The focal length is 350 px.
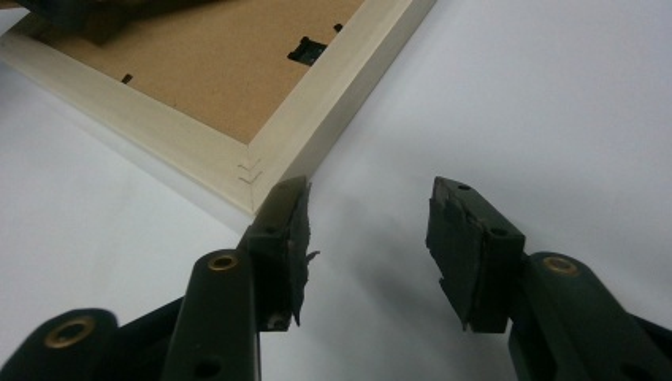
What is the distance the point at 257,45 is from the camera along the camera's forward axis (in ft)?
0.62

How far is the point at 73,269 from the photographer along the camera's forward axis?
0.16m

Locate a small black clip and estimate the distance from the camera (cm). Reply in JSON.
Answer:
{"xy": [306, 53], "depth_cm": 17.6}

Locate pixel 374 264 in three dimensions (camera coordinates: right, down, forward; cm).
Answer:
(1.5, 2.7, 12.8)

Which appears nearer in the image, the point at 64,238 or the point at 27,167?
the point at 64,238

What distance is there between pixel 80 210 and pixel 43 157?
0.05 m

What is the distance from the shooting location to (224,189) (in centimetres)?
12.4

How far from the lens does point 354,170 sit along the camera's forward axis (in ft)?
0.48

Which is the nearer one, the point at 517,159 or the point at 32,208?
the point at 517,159

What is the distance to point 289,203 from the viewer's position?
0.280 feet

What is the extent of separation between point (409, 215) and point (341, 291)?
3.9 centimetres

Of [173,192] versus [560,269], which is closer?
[560,269]

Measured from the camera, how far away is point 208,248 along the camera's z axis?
0.15 metres

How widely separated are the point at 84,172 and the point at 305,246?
0.16m

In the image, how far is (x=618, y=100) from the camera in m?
0.14

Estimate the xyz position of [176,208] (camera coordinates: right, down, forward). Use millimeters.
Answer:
(-74, 9, 159)

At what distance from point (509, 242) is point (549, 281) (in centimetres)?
1.0

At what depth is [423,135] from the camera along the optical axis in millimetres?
148
